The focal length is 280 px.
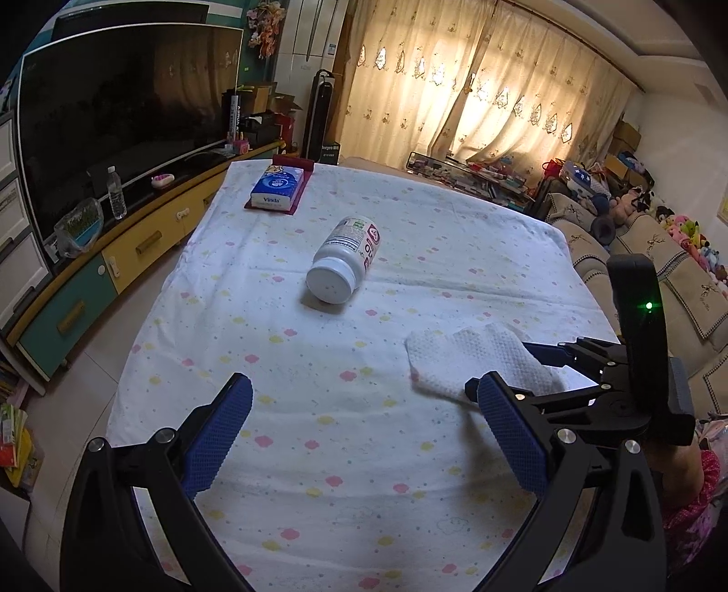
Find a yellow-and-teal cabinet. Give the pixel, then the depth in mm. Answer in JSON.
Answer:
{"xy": [136, 246], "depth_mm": 904}

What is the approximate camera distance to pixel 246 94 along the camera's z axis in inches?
54.08

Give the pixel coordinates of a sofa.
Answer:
(655, 254)

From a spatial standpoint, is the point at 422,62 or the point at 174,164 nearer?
the point at 174,164

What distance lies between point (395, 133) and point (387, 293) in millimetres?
2703

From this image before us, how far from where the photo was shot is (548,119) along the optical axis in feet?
6.11

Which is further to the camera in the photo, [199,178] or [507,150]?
[507,150]

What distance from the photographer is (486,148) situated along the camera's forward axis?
2292mm

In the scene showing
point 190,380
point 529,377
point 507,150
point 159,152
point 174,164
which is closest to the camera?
point 190,380

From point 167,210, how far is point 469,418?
138.8 cm

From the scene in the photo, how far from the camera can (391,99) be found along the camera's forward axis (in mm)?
2178

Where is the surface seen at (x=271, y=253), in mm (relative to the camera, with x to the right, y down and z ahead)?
(-91, -47, 273)

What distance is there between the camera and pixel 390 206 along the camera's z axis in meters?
0.40

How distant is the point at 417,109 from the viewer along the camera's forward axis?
2196 millimetres

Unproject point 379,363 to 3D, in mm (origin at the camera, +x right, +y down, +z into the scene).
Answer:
(13, 48, 207)

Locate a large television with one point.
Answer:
[122,114]

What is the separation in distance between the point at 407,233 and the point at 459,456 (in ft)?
0.90

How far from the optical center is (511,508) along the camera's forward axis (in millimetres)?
135

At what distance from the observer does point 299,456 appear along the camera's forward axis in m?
0.15
